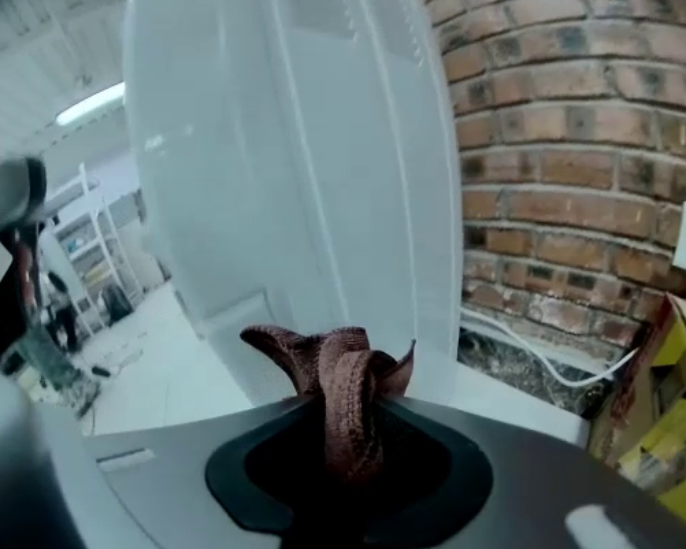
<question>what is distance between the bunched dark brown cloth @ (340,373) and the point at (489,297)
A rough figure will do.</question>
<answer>41 centimeters</answer>
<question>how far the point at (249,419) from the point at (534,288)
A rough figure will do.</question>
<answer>44 centimeters</answer>
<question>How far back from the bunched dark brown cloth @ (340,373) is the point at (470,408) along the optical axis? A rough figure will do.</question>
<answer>26 centimeters</answer>
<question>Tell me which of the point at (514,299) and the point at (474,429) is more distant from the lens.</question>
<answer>the point at (514,299)</answer>
